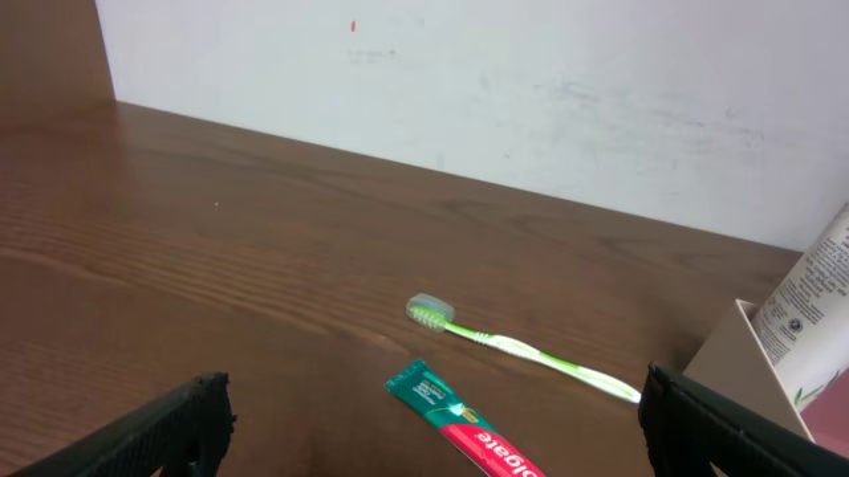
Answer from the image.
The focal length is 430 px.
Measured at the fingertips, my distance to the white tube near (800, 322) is 259 millimeters.
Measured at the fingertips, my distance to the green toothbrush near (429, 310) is 261 millimeters.
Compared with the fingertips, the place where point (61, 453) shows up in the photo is lower.
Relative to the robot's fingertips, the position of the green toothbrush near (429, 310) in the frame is higher.
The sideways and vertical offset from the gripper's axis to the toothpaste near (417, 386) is 6 millimeters to the left and 145 millimeters down.
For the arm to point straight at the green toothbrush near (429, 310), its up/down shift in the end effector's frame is 137 millimeters down.
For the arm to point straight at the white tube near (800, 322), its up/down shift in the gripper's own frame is 77 millimeters down.
